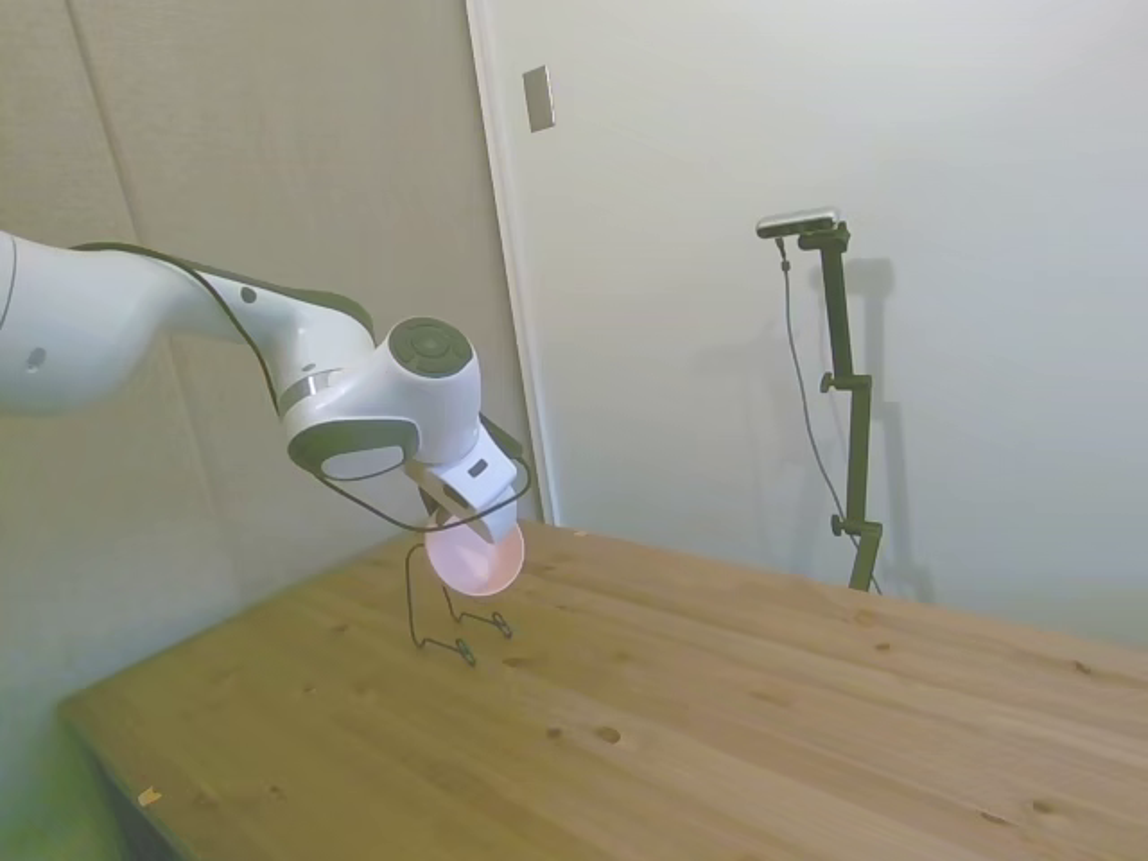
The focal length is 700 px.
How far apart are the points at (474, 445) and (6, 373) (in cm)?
37.4
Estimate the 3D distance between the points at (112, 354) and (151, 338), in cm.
3.7
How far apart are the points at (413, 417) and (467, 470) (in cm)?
10.7
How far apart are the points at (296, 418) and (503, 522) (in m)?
0.239
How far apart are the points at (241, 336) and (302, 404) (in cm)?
8.5
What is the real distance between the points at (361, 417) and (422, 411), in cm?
5.2
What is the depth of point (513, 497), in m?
0.738
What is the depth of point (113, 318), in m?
0.447
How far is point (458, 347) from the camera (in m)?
0.610
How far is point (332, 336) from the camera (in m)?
0.636
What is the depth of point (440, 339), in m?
0.609
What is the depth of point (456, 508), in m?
0.771
